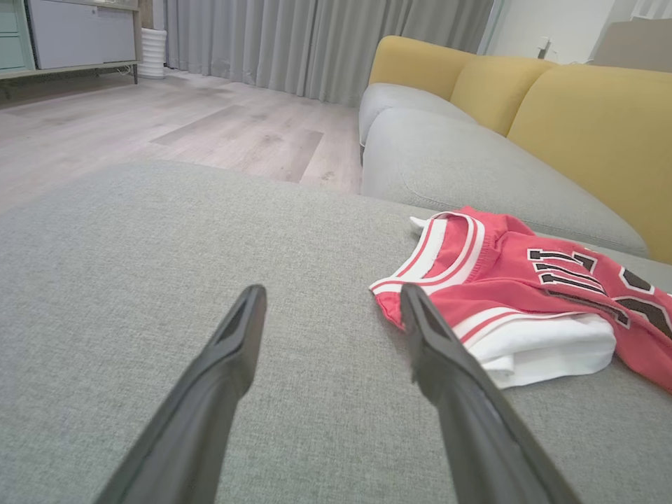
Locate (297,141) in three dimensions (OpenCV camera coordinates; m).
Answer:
(-0.226, -0.660, 2.062)

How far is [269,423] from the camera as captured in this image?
0.180m

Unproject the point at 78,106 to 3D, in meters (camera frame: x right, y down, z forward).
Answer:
(-1.394, -0.788, 1.815)

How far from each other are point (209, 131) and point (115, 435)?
196.8cm

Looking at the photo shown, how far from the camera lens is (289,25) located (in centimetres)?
326.7

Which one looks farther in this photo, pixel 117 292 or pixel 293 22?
pixel 293 22

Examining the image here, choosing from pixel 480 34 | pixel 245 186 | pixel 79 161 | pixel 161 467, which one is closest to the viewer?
pixel 161 467

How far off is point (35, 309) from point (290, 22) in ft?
12.339

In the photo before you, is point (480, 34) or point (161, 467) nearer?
point (161, 467)

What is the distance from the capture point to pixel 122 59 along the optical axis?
2321mm

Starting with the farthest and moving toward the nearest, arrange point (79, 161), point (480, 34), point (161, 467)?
point (480, 34) → point (79, 161) → point (161, 467)

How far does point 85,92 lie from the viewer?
210.9 centimetres

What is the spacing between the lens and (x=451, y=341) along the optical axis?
8.0 centimetres

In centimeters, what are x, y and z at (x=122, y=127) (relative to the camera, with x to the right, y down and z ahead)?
(-104.9, -61.3, 167.0)

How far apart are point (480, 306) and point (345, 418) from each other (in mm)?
129

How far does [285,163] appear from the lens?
167.1 cm

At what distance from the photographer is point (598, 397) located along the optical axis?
229mm

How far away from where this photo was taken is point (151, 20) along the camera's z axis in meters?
2.786

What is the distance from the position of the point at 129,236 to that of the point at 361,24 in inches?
143.35

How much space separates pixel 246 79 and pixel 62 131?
2404 mm

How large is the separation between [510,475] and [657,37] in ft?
6.082

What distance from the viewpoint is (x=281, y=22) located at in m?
3.254
